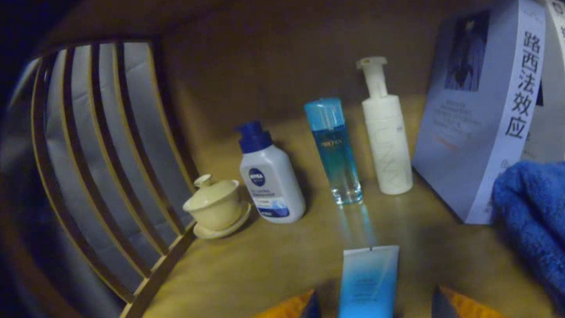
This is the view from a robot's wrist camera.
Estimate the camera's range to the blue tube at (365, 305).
11 cm
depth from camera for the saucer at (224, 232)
30 cm
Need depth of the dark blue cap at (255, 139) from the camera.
27 cm
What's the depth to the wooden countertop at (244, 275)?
23 cm
